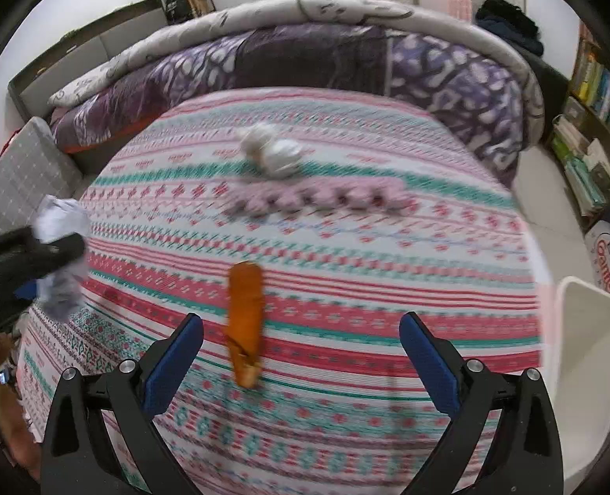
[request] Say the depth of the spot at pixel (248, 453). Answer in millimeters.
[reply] 108
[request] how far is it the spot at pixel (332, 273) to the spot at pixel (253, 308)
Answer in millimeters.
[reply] 59
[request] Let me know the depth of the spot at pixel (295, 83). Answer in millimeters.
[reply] 339
